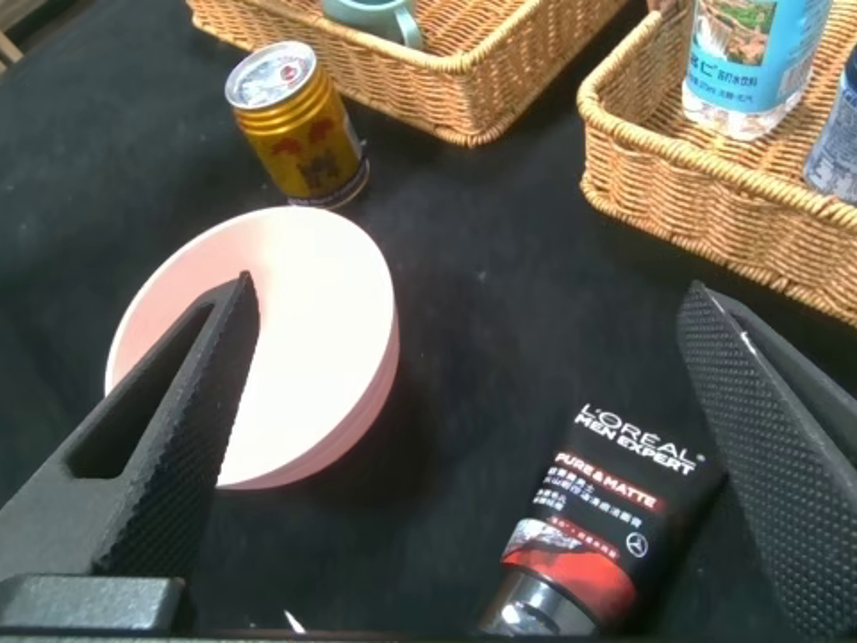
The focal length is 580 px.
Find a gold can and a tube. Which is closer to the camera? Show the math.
Gold can: pixel (291, 116), depth ≈ 34.3 cm
Tube: pixel (629, 484), depth ≈ 24.8 cm
Comparison: 24.8 < 34.3
Closer to the camera: tube
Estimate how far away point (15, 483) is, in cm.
35.2
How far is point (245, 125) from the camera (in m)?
0.352
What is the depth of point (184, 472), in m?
0.090
